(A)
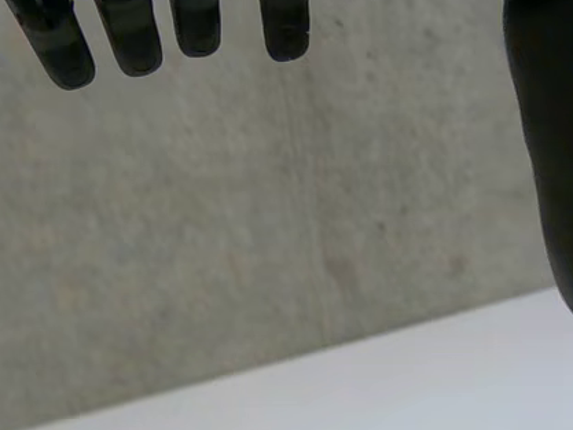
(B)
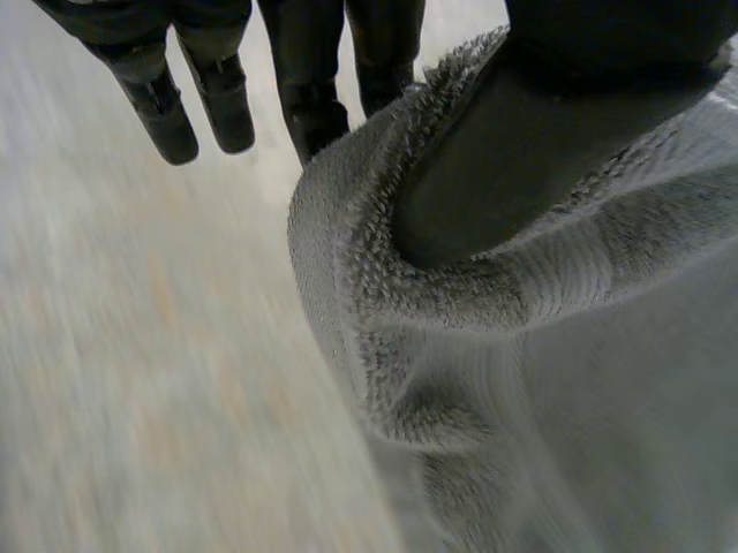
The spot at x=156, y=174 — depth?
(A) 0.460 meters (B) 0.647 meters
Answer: B
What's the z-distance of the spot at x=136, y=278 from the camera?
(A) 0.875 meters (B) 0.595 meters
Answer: B
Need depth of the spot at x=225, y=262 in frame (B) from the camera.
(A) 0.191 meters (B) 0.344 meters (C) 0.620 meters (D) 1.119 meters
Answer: C
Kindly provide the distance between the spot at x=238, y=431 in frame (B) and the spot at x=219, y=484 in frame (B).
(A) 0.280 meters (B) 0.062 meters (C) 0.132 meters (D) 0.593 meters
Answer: B
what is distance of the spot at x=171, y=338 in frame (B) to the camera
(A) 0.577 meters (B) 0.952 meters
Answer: A
